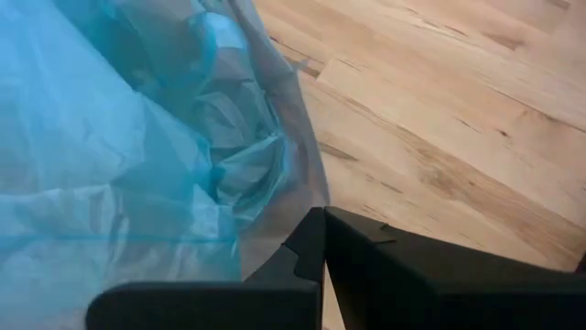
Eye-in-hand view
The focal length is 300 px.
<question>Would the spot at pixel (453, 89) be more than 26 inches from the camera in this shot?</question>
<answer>nope</answer>
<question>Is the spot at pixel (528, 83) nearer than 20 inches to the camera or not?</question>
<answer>yep</answer>
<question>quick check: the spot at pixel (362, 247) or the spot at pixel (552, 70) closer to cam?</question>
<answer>spot at pixel (362, 247)</answer>
